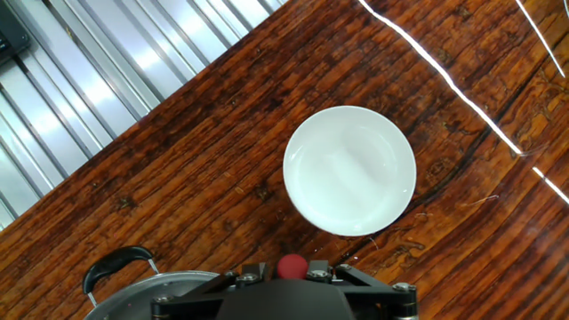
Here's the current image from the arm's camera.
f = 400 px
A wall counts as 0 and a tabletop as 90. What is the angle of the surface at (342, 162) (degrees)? ~86 degrees
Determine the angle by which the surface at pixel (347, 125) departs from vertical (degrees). ~29 degrees
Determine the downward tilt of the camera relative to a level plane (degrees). ~79 degrees
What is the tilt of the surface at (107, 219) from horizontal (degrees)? ~0 degrees
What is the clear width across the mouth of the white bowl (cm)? ~14.3 centimetres
